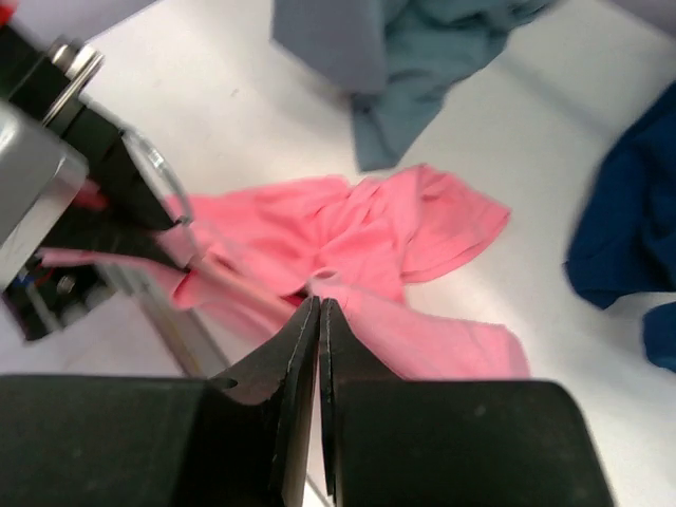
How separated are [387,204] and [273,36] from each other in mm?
216

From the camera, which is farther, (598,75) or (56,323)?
(598,75)

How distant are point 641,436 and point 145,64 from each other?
0.761m

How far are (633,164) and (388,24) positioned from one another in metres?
0.333

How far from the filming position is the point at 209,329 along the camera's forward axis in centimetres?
44.8

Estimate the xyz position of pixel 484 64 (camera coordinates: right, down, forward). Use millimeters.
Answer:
(196, -262, 552)

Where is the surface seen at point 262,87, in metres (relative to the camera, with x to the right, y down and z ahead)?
(-0.106, -0.240, 0.573)

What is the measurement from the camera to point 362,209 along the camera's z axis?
45.3 centimetres

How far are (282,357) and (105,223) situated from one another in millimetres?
132

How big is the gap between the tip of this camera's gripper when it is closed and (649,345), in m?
0.274

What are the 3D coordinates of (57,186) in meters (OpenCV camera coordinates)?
(-0.067, -0.017, 0.098)

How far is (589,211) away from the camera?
1.423 ft

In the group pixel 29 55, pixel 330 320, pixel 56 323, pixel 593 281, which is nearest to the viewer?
pixel 330 320

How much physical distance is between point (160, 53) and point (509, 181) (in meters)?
0.534

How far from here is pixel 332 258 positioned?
434 millimetres

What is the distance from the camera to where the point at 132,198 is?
0.184 metres

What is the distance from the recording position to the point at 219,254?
24.5 centimetres

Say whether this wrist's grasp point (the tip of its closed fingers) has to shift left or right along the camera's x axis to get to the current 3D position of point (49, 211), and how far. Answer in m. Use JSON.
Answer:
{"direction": "left", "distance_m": 0.063}

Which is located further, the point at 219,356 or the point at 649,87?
the point at 649,87

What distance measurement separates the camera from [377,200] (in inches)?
17.99

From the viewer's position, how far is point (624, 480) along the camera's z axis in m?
0.363

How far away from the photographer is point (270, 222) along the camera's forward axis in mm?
458

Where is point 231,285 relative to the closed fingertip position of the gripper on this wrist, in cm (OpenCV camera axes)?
(-5.5, -0.1, 9.1)

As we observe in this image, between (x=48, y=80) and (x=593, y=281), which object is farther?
(x=593, y=281)

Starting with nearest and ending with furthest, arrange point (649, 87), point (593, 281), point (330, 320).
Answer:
point (330, 320), point (593, 281), point (649, 87)

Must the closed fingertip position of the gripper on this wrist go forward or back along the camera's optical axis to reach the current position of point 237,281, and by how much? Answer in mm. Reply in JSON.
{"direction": "forward", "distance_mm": 90}

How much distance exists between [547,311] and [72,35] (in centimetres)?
78.9
